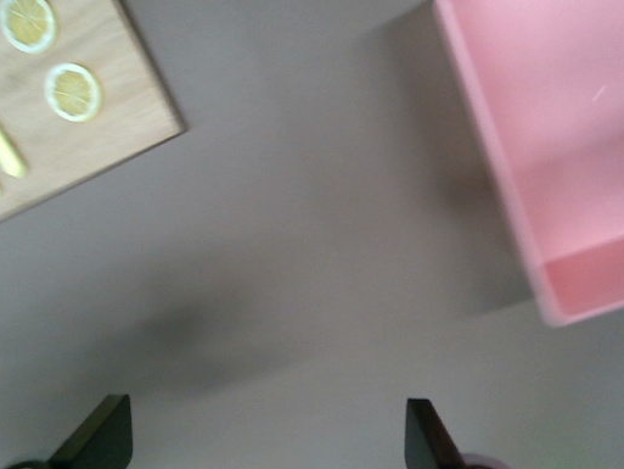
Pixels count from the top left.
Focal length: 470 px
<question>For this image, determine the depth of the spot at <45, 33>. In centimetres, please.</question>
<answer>About 47.3 cm</answer>
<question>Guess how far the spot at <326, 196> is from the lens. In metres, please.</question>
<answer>About 0.515 m</answer>
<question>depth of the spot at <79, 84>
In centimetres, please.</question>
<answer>About 48.8 cm</answer>
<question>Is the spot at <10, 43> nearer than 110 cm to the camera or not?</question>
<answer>Yes</answer>
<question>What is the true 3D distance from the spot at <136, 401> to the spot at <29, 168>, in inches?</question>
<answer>About 13.2 in</answer>
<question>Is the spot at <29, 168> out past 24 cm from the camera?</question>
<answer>Yes</answer>
